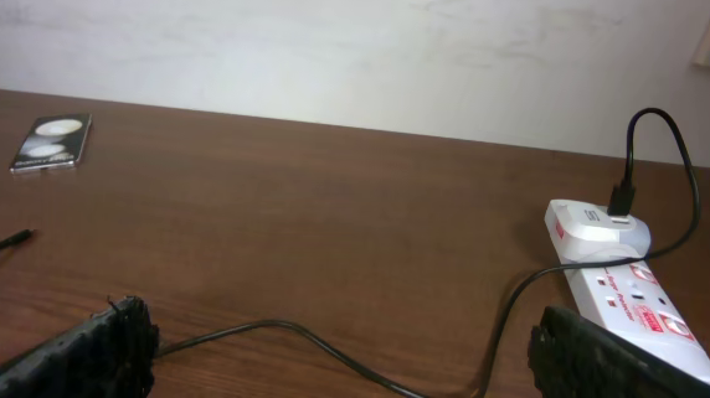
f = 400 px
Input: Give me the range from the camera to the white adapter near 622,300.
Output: Relative to the camera, the white adapter near 622,300 sits at a depth of 11.8 inches.
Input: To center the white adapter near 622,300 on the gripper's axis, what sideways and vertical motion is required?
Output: The sideways and vertical offset from the gripper's axis to the white adapter near 622,300 is 8.1 inches right and 5.5 inches down.
